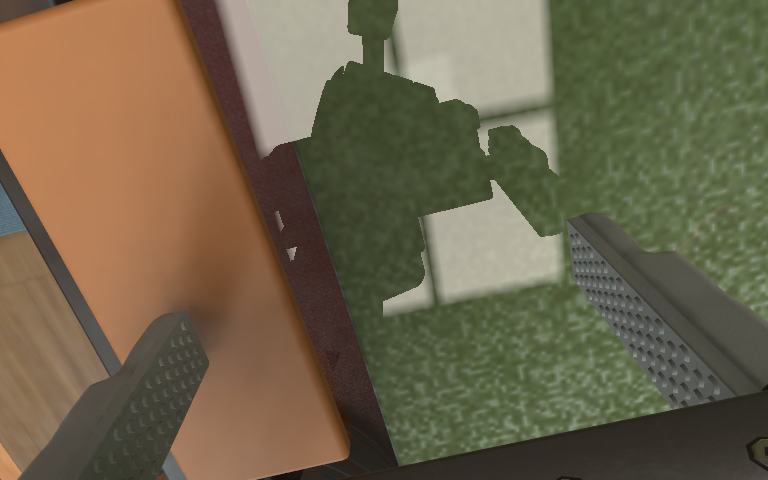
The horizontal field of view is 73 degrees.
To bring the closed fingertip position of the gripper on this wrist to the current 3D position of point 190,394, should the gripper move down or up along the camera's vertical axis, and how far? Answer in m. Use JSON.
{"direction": "down", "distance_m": 0.026}

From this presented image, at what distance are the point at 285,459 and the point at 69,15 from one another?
5.86 inches

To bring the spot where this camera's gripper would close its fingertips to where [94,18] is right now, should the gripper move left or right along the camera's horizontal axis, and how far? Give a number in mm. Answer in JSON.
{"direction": "left", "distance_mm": 69}

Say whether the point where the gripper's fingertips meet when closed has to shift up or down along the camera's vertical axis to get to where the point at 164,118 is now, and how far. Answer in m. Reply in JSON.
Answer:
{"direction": "up", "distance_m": 0.048}

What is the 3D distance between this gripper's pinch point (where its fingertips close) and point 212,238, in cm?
5.1

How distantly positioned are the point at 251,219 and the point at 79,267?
5.3 centimetres

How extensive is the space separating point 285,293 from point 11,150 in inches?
3.25

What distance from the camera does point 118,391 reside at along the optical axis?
0.119 m

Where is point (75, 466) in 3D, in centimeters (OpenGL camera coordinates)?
(-5.9, -4.3, -10.0)

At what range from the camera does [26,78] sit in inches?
5.22

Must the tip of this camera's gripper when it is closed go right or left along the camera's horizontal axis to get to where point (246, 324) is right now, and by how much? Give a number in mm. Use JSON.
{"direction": "left", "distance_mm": 41}

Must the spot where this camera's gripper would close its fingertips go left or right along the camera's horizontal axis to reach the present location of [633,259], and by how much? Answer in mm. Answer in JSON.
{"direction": "right", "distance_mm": 56}

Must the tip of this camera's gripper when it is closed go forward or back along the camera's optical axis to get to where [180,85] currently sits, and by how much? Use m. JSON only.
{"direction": "back", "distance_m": 0.018}

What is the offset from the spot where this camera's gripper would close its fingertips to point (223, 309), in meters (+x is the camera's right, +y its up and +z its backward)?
(-0.047, -0.005, -0.007)

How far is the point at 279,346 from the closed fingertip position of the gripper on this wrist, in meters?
0.038

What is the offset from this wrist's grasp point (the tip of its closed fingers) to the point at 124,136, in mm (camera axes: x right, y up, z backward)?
(-67, 43, 13)

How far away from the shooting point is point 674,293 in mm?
100

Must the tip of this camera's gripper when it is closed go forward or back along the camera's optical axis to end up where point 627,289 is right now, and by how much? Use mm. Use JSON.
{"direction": "back", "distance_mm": 42}

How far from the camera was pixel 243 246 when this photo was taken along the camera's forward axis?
0.497ft

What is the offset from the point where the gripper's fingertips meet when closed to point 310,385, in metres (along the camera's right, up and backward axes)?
(-0.023, -0.032, -0.019)
